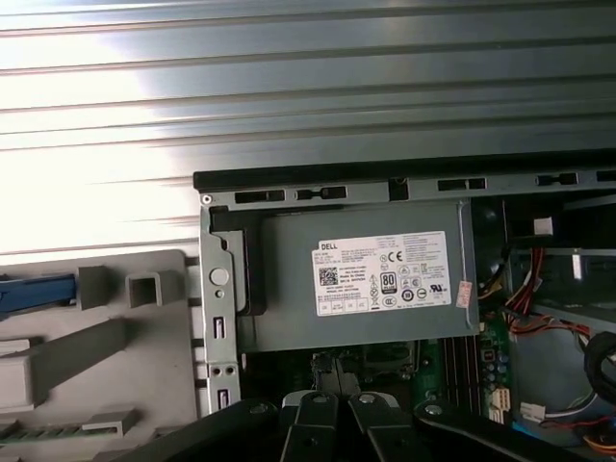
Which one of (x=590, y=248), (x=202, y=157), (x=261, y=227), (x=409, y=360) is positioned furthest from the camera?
(x=202, y=157)

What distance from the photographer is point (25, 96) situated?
373mm

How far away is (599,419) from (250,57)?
0.485 meters

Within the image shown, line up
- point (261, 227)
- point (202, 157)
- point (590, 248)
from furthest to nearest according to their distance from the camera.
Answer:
point (202, 157) → point (590, 248) → point (261, 227)

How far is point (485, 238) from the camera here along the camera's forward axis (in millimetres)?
371

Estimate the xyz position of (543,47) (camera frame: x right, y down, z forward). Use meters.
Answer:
(0.241, -0.193, 0.386)

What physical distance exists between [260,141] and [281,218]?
183 millimetres

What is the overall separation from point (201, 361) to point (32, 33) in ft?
1.200

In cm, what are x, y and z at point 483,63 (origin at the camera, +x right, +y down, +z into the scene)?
(17.9, -17.6, 38.4)

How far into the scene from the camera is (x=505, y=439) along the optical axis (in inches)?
3.65

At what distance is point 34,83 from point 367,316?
395 mm

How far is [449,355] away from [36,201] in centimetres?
42.5

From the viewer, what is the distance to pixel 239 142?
14.78 inches

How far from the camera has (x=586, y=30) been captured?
1.270 ft

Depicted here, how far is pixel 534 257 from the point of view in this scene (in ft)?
1.058

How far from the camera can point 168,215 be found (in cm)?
37.2

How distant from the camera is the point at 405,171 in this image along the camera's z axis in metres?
0.208

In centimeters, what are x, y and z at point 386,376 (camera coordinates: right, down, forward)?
(7.3, 13.1, 35.2)

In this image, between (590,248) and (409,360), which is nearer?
(590,248)

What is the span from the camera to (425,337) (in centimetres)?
21.7

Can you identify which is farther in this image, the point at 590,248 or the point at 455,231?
the point at 590,248

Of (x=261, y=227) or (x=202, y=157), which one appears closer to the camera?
(x=261, y=227)

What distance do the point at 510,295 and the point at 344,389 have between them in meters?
0.290
